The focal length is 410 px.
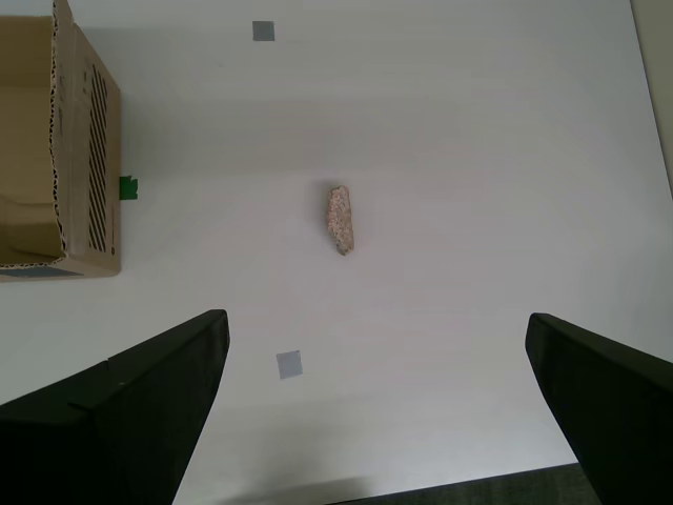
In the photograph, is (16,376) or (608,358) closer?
(608,358)

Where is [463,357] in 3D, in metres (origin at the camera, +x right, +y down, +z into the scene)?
(0.127, 0.108, 0.442)

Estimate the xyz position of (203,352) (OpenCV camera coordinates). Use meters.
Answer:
(-0.031, 0.021, 0.091)

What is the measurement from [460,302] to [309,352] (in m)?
0.172

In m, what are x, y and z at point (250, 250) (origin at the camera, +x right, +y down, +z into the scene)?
(-0.094, -0.006, 0.407)

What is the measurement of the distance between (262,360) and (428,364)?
0.567 ft

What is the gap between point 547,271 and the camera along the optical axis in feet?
1.540

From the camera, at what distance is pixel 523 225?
1.513 ft

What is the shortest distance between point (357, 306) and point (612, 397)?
1.173 feet

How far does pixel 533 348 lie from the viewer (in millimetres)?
104

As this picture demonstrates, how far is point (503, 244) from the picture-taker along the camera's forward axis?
463mm

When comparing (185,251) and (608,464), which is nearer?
(608,464)

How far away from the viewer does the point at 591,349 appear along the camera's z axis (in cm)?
8.3

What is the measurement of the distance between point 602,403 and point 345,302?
0.355 metres

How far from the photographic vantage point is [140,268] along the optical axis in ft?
1.301

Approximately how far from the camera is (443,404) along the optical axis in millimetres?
430

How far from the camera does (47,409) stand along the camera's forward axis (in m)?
0.057

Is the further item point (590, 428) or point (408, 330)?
point (408, 330)

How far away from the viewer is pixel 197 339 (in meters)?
0.088

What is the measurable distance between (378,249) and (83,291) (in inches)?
11.52

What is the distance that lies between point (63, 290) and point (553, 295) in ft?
1.679
